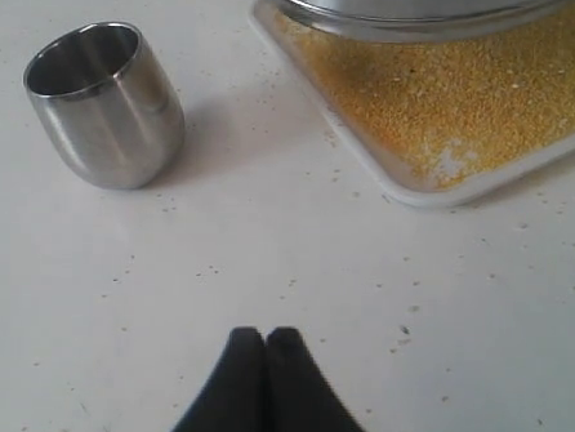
Depth reading at the cup located at (103, 105)?
approx. 315 mm
From this vantage point, how far off is the spot at (156, 214)?
approx. 348 mm
The spot at (110, 102) is how far from the camera?
approx. 316 mm
How far into the scene is the spot at (415, 182), counting from the camera?
approx. 321 mm
Identify whichever of the spot at (179, 168) and the spot at (120, 365) lies farther from the camera.
the spot at (179, 168)
Check whether the distance from the camera to the spot at (89, 395) is below 400 mm. (yes/no)
yes
How far off is the spot at (382, 110) from whoever took this picture?
approx. 363 mm
